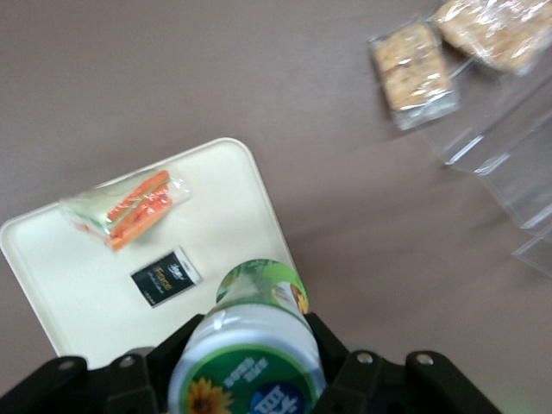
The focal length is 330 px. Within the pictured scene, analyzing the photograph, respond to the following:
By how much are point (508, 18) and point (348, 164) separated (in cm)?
21.9

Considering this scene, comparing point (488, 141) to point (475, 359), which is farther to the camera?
point (475, 359)

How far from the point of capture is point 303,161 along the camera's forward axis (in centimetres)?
42.1

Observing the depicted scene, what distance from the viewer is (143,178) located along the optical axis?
408mm

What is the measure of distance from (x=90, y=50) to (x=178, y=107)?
13.2 cm

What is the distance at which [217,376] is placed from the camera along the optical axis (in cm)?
10.5

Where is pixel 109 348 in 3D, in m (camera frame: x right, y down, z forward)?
(-0.252, 0.210, 0.488)

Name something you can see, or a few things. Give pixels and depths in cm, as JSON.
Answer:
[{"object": "tray", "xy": [216, 234], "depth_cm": 44.5}, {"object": "gum", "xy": [250, 344], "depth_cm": 10.3}]

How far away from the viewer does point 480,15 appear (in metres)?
0.35

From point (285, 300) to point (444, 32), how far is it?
0.37 meters

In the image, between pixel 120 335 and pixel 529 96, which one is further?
pixel 120 335

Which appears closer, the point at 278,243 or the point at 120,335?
the point at 278,243

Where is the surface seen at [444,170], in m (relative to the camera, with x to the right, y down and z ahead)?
(0.203, -0.046, 0.408)

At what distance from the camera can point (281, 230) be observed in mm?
439

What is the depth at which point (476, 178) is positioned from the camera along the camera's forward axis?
1.332 feet

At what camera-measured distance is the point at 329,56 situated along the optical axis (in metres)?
0.39

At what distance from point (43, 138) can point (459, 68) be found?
53.3cm

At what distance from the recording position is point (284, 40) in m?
0.40
